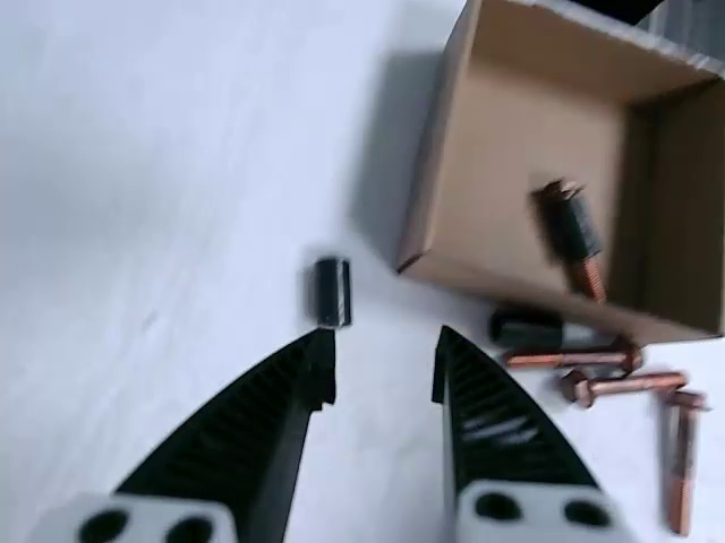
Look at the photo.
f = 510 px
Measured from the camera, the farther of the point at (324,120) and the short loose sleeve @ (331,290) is the point at (324,120).
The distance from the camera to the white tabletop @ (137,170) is 27.9 centimeters.
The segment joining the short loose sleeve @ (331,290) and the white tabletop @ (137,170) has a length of 12.6 centimeters.
